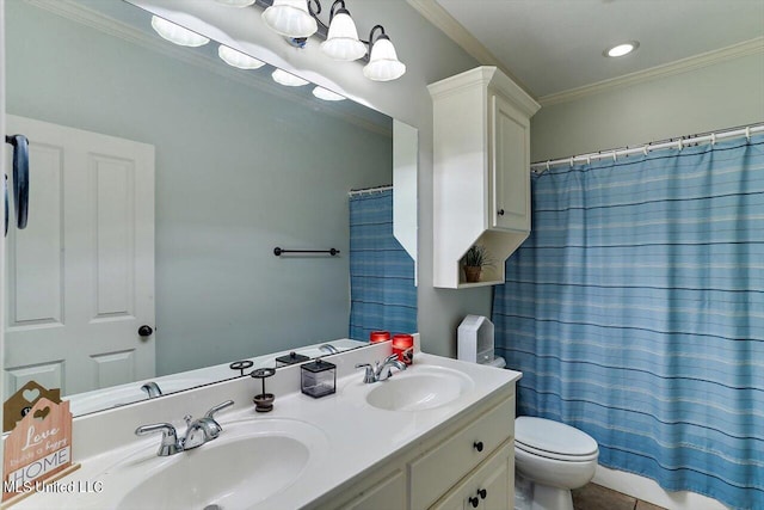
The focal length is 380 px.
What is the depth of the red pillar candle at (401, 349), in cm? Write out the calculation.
Edge pixels: (406, 333), (406, 365)
Physical span ≈ 13.5 cm
Span in pixels = 365 − 333 = 32 px
Distance = focal length × physical span ÷ span in pixels = 380 × 13.5 ÷ 32 = 160.3 cm
